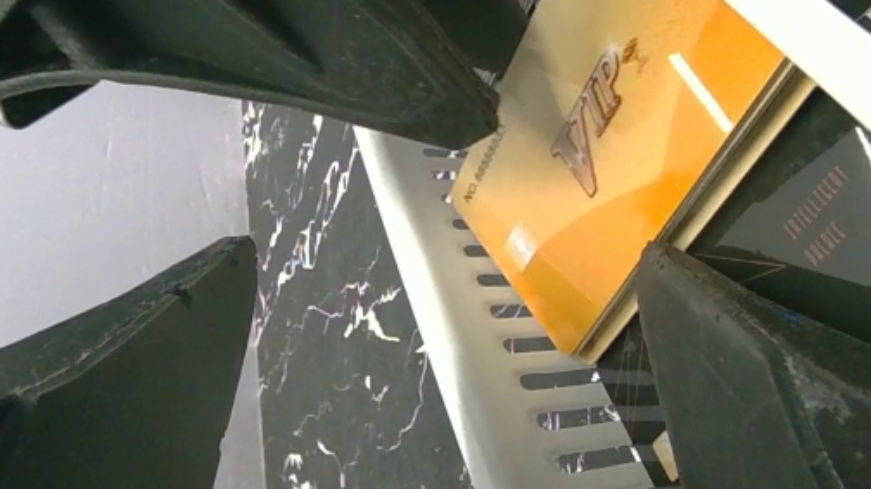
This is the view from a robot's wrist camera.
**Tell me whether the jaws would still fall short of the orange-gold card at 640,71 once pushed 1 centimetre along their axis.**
Yes

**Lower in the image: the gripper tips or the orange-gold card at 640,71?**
The gripper tips

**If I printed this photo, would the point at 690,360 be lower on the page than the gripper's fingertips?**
Yes

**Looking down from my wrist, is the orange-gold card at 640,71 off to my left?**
No

